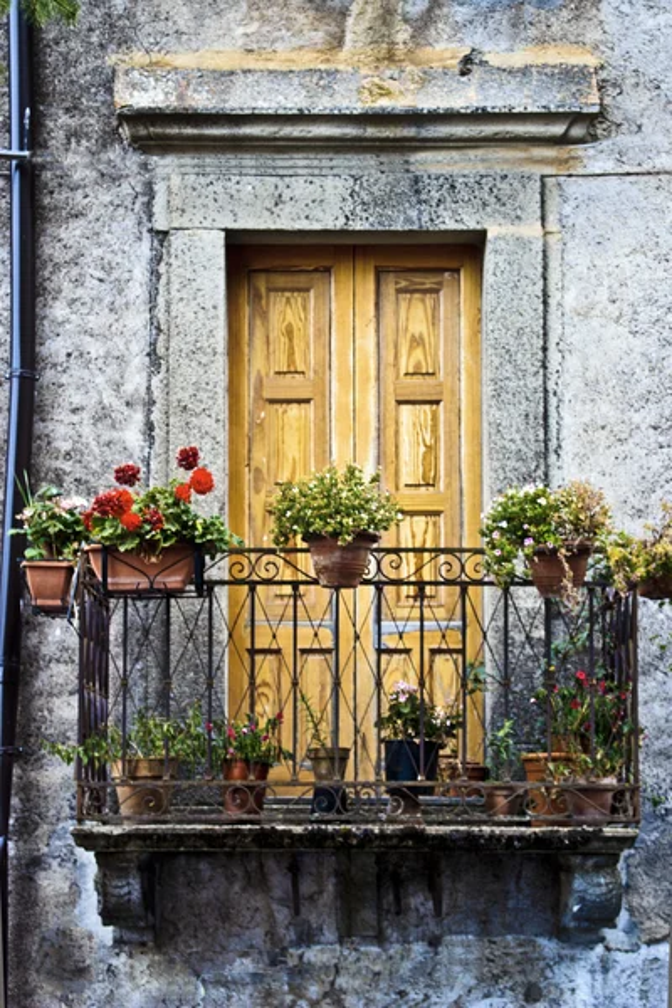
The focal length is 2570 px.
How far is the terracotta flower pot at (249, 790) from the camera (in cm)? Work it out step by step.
Endpoints: (237, 758), (237, 815)
Real size ≈ 22.2 cm
Apparent size = 815 - 758 = 57 px
Distance from the camera = focal length · real size / apparent size = 2570 · 22.2 / 57 = 1000.9 cm
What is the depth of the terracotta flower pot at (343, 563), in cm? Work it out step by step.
Endpoints: (307, 543), (377, 543)
Real size ≈ 26.5 cm
Apparent size = 377 - 307 = 70 px
Distance from the camera = focal length · real size / apparent size = 2570 · 26.5 / 70 = 972.9 cm
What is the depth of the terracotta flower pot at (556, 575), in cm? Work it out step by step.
Endpoints: (529, 569), (587, 569)
Real size ≈ 22.3 cm
Apparent size = 587 - 529 = 58 px
Distance from the camera = focal length · real size / apparent size = 2570 · 22.3 / 58 = 988.1 cm
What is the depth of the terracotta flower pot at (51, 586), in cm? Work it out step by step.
Endpoints: (48, 560), (48, 612)
Real size ≈ 20.1 cm
Apparent size = 612 - 560 = 52 px
Distance from the camera = focal length · real size / apparent size = 2570 · 20.1 / 52 = 993.4 cm
